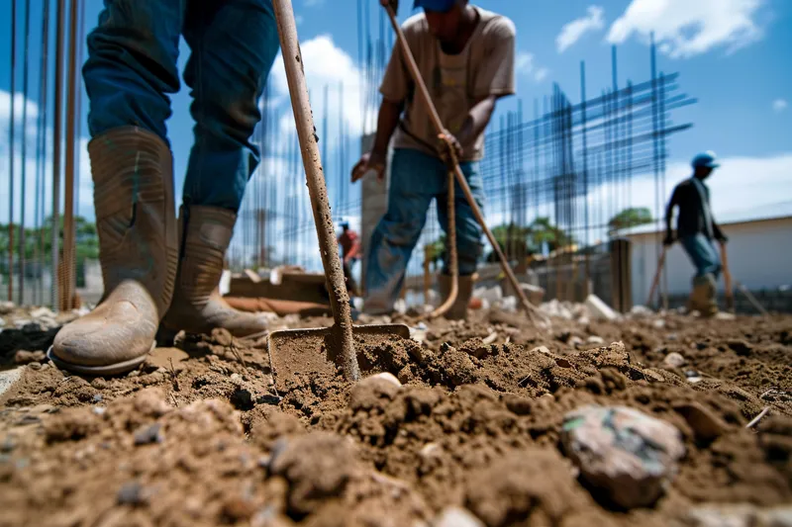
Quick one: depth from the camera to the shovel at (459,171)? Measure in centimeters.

232

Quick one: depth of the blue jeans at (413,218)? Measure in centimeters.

244

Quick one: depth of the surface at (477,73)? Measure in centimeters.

250

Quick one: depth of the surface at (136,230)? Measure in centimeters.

135

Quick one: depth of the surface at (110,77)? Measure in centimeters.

134

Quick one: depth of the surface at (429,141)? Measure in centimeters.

248

